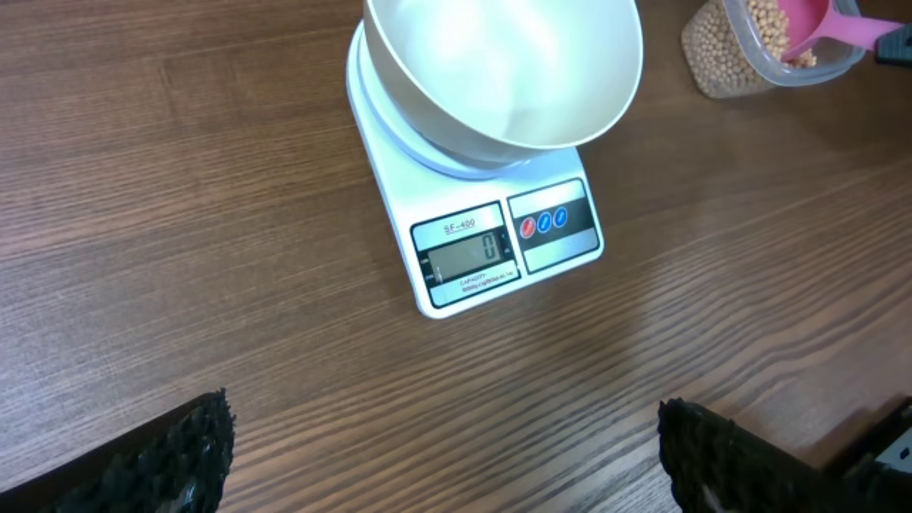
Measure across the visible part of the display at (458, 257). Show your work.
True span ≈ 4.7 cm
Edge pixels: (431, 268), (496, 244)
Span in the image = √((496 - 431)² + (268 - 244)²) = 69 px
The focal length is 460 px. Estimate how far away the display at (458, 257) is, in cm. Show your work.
Depth = focal length × true span / span in the image = 460 × 4.7 / 69 = 31.3 cm
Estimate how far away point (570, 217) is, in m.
0.336
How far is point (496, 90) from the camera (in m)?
0.307
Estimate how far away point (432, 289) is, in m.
0.290
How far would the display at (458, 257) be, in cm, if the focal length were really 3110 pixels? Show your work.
Depth = focal length × true span / span in the image = 3110 × 4.7 / 69 = 211.8 cm
